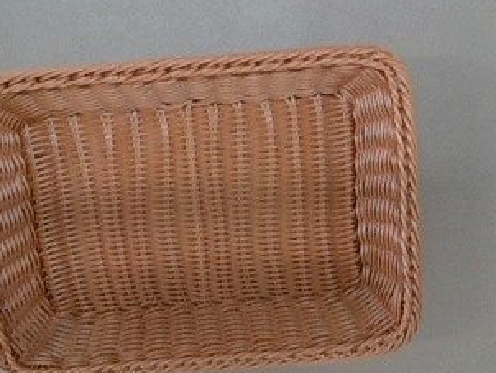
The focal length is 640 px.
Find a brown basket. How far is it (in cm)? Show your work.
Pixel: (183, 212)
Endpoints: (177, 60), (201, 368)
Size in the image = √((201 - 177)² + (368 - 60)²) = 309 px
Physical size ≈ 23.8 cm
Depth = focal length × physical size / size in the image = 640 × 23.8 / 309 = 49.3 cm
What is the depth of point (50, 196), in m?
0.532
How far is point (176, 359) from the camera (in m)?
0.500
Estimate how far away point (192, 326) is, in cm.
53.0
